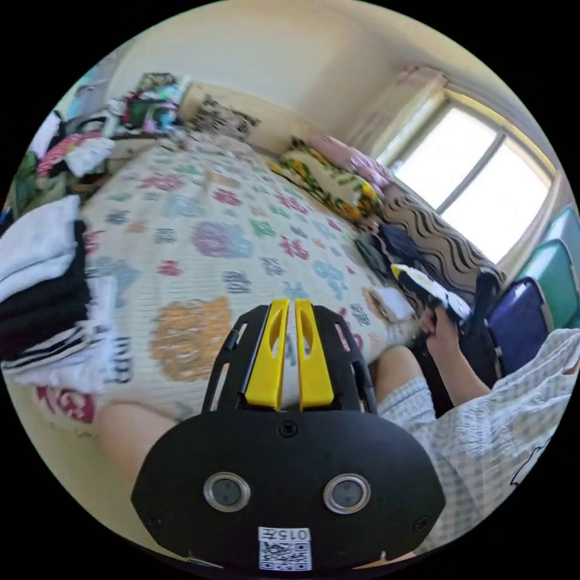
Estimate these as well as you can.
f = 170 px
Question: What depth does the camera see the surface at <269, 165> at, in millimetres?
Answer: approx. 1585 millimetres

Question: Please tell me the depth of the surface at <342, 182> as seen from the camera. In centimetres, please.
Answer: approx. 137.9 centimetres

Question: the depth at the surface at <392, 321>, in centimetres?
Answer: approx. 88.8 centimetres

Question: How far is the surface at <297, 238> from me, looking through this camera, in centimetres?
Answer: approx. 85.5 centimetres

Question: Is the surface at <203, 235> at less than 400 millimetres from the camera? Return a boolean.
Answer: false

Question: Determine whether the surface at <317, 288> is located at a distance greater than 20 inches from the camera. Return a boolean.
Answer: true

